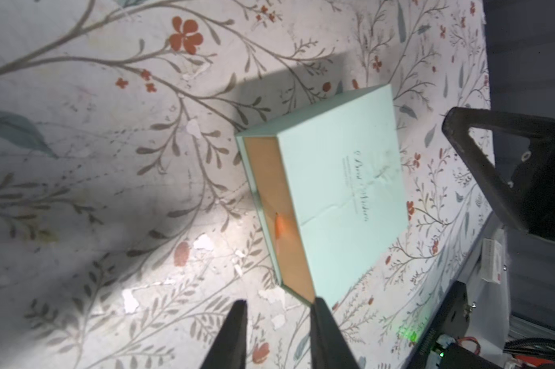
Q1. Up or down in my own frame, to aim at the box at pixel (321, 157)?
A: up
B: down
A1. A

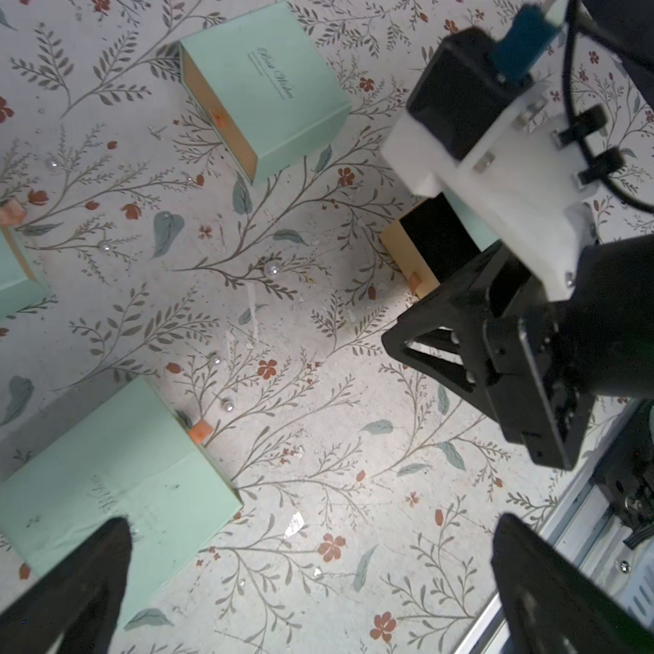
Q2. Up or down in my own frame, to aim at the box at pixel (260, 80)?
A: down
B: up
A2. B

